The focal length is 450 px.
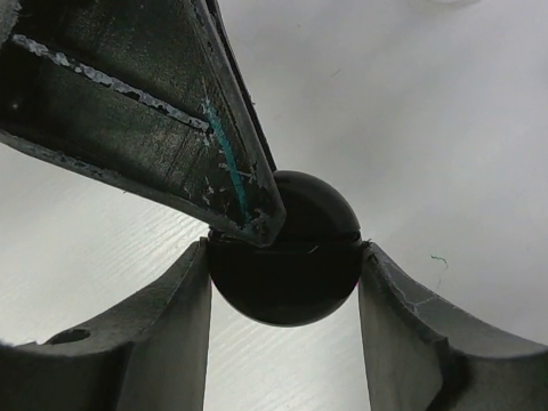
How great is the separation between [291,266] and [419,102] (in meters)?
0.160

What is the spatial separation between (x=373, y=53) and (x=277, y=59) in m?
0.057

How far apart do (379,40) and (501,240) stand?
132mm

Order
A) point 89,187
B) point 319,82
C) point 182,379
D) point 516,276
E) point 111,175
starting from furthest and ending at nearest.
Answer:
point 89,187, point 319,82, point 516,276, point 111,175, point 182,379

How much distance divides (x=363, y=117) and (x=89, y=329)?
0.682 ft

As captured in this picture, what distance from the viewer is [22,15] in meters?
0.095

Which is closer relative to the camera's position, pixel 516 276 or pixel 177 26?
pixel 177 26

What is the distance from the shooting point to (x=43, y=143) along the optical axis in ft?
0.360

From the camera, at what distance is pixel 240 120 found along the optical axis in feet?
0.375

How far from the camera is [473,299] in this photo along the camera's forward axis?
0.234 meters

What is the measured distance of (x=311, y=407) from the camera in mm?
251

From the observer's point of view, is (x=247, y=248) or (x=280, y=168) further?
(x=280, y=168)

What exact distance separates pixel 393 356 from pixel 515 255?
17.3 cm

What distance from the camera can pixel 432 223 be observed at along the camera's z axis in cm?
24.2

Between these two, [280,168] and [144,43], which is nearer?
[144,43]

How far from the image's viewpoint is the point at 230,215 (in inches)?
4.82

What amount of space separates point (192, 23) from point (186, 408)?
0.087m

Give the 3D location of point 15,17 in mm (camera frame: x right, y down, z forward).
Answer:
(-54, -39, 94)

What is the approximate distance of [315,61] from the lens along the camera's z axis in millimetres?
264

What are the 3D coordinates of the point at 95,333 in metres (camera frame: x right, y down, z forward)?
(-0.030, 0.021, 0.076)

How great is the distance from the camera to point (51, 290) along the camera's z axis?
0.295 metres

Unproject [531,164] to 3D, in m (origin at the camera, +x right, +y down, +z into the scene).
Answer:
(0.138, -0.022, 0.232)

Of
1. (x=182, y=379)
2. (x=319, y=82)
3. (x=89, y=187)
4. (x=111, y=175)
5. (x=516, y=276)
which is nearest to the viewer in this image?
(x=182, y=379)
